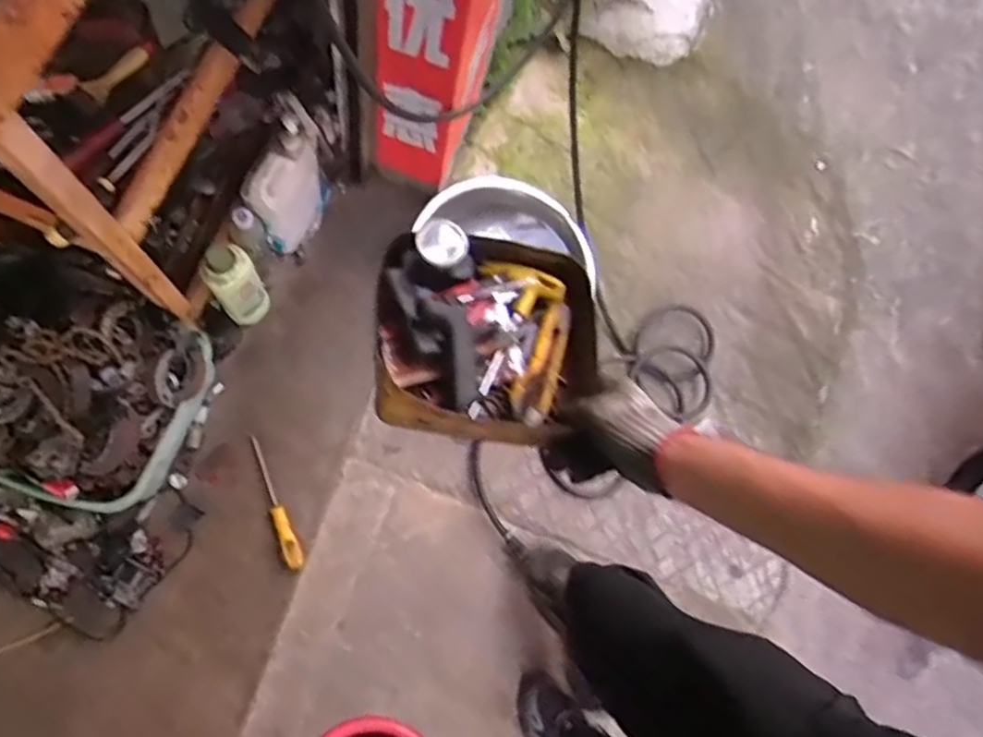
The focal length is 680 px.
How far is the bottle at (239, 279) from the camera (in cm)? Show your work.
Edges: (210, 246), (262, 319)
Physical size across the line of sight ≈ 16.2 cm
Size in the image = sqrt((262 - 210)^2 + (319 - 246)^2) = 90 px
Depth = focal length * physical size / size in the image = 680 * 16.2 / 90 = 122.4 cm
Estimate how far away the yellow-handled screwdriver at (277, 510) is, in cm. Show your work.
Edges: (250, 438), (302, 567)
Physical size across the line of sight ≈ 25.4 cm
Size in the image = sqrt((302 - 250)^2 + (567 - 438)^2) = 139 px
Depth = focal length * physical size / size in the image = 680 * 25.4 / 139 = 124.3 cm
